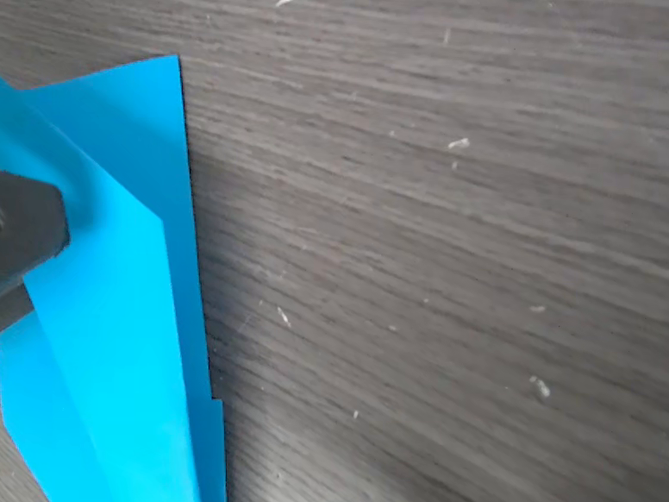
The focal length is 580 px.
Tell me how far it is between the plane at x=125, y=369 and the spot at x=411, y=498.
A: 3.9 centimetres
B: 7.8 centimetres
B

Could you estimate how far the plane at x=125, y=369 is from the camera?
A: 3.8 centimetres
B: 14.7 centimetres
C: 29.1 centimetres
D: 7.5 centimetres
B

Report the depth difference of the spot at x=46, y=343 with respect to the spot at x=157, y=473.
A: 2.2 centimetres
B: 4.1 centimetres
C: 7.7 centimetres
B

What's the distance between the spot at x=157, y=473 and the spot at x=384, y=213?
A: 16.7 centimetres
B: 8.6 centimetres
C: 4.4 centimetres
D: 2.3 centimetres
B

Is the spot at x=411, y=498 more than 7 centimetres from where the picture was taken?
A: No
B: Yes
B

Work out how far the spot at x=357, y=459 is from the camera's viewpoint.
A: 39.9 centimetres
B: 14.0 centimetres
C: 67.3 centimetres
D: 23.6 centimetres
B

